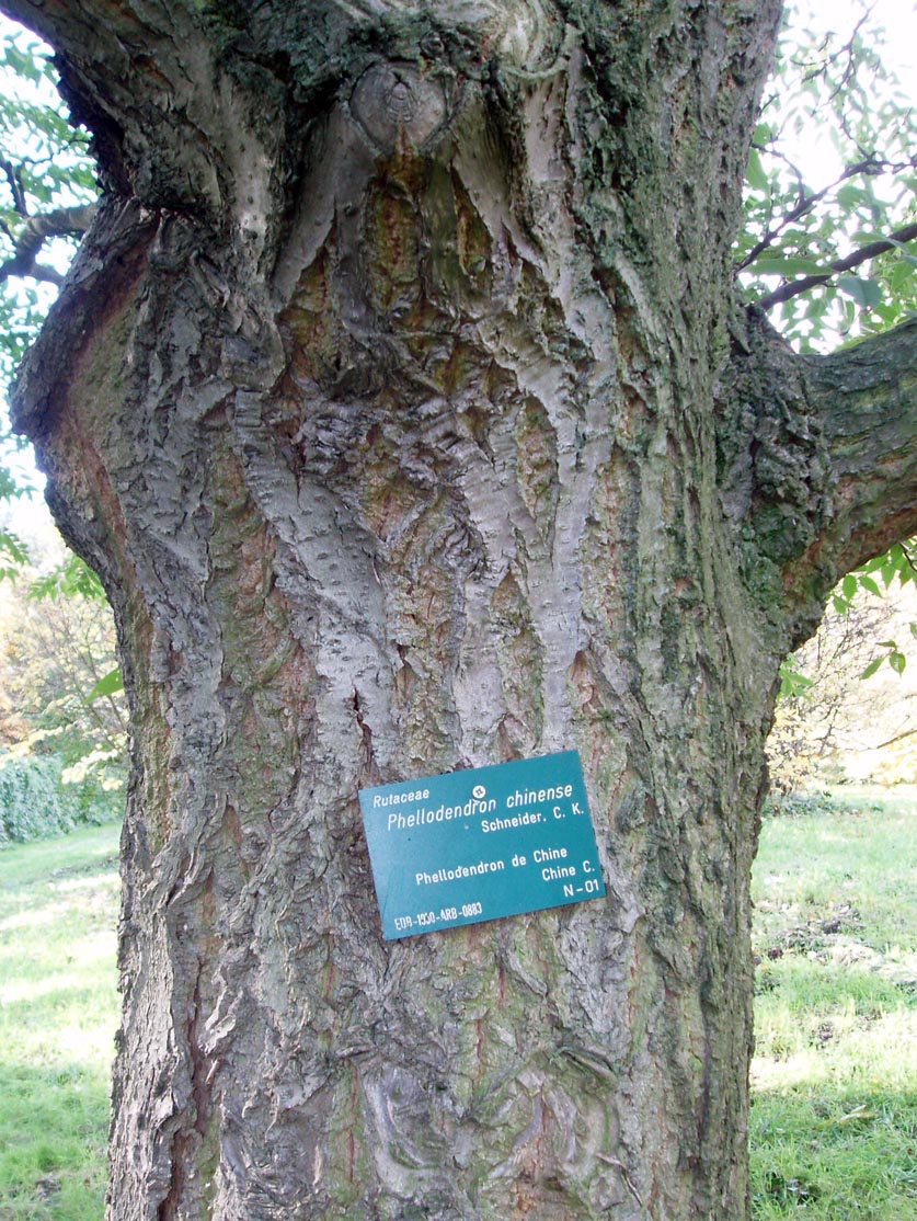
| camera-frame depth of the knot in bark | 75 centimeters |
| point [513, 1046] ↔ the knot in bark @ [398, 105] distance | 62 centimeters |
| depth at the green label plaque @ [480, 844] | 83 centimeters |
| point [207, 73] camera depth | 83 centimeters |
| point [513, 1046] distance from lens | 80 centimeters |
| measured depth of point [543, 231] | 84 centimeters |
